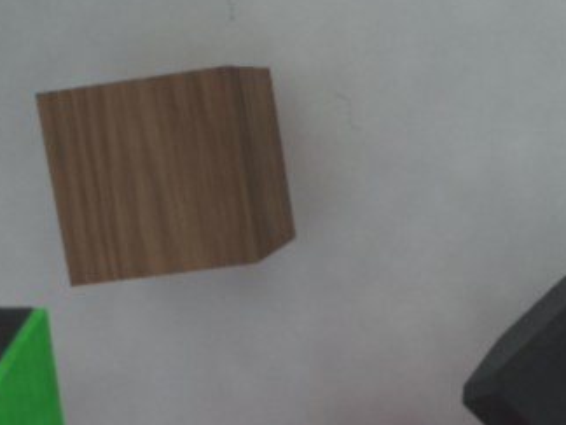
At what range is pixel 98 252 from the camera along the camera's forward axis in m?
0.193

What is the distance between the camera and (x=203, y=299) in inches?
8.77

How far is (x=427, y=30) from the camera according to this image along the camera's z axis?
0.209 metres

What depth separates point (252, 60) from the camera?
21.6 cm

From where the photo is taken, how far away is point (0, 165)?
0.748 feet

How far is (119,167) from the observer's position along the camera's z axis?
191 millimetres

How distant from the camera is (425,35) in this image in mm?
209

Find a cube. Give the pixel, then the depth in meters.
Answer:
[166, 174], 0.190 meters

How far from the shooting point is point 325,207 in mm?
216
